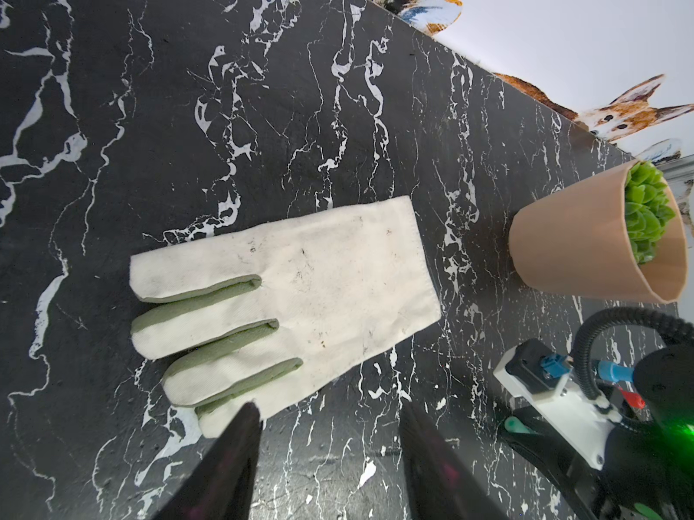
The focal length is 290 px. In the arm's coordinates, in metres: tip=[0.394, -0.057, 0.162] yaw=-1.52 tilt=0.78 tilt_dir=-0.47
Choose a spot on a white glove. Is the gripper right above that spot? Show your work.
White glove: at (314, 286)
Going straight down, the gripper lands at: (252, 359)
Offset right in the picture ≈ 0.050 m
Offset up in the picture ≈ 0.053 m
Picture right, in the arm's axes = (cos(yaw), sin(yaw)) = (cos(-1.52), sin(-1.52)) = (0.051, -0.999)
Picture up, in the arm's axes = (-sin(yaw), cos(yaw)) = (0.999, 0.051)
Move = offset right × picture right + offset up × picture up = 0.050 × (0.051, -0.999) + 0.053 × (0.999, 0.051) = (0.055, -0.047) m
Goal = tip + move = (0.394, -0.057) + (0.055, -0.047) = (0.449, -0.104) m
Distance to move = √(0.055² + (-0.047)²) = 0.072 m
Lined up (within 0.02 m)? 0.072 ≥ 0.02, so no
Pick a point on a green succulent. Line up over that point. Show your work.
Green succulent: at (650, 213)
Going straight down, the gripper lands at: (252, 359)
Offset right in the picture ≈ 0.343 m
Offset up in the picture ≈ 0.118 m
Picture right, in the arm's axes = (cos(yaw), sin(yaw)) = (cos(-1.52), sin(-1.52)) = (0.051, -0.999)
Picture up, in the arm's axes = (-sin(yaw), cos(yaw)) = (0.999, 0.051)
Move = offset right × picture right + offset up × picture up = 0.343 × (0.051, -0.999) + 0.118 × (0.999, 0.051) = (0.135, -0.337) m
Goal = tip + move = (0.394, -0.057) + (0.135, -0.337) = (0.529, -0.394) m
Distance to move = √(0.135² + (-0.337)²) = 0.363 m
Lined up before moving (within 0.02 m)? 0.363 ≥ 0.02, so no
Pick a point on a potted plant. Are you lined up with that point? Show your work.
Potted plant: at (598, 241)
Going straight down, the gripper lands at: (252, 359)
Offset right in the picture ≈ 0.302 m
Offset up in the picture ≈ 0.095 m
Picture right, in the arm's axes = (cos(yaw), sin(yaw)) = (cos(-1.52), sin(-1.52)) = (0.051, -0.999)
Picture up, in the arm's axes = (-sin(yaw), cos(yaw)) = (0.999, 0.051)
Move = offset right × picture right + offset up × picture up = 0.302 × (0.051, -0.999) + 0.095 × (0.999, 0.051) = (0.110, -0.297) m
Goal = tip + move = (0.394, -0.057) + (0.110, -0.297) = (0.504, -0.354) m
Distance to move = √(0.110² + (-0.297)²) = 0.317 m
Lined up (within 0.02 m)? 0.317 ≥ 0.02, so no
